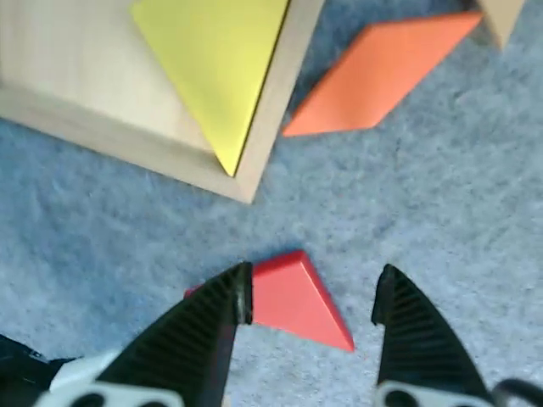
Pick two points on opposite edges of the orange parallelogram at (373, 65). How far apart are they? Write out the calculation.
True span: about 2.6 cm
Edge pixels: (351, 43), (404, 96)
Span in pixels = sqrt((404 - 351)^2 + (96 - 43)^2) = 75 px
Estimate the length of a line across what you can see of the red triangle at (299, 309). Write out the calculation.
True span: about 3.6 cm
Edge pixels: (269, 326), (328, 294)
Span in pixels = sqrt((328 - 269)^2 + (326 - 294)^2) = 67 px
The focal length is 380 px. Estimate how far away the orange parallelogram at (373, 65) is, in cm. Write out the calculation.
Distance from the camera = focal length * true span / span in pixels = 380 * 2.6 / 75 = 13.2 cm
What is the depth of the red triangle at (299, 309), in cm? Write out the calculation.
Distance from the camera = focal length * true span / span in pixels = 380 * 3.6 / 67 = 20.4 cm
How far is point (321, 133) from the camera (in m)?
0.15
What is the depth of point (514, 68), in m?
0.13
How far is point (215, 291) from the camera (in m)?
0.11
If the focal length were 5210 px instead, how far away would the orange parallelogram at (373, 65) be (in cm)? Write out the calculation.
Distance from the camera = focal length * true span / span in pixels = 5210 * 2.6 / 75 = 180.6 cm
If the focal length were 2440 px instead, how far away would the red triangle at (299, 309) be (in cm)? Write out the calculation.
Distance from the camera = focal length * true span / span in pixels = 2440 * 3.6 / 67 = 131.1 cm
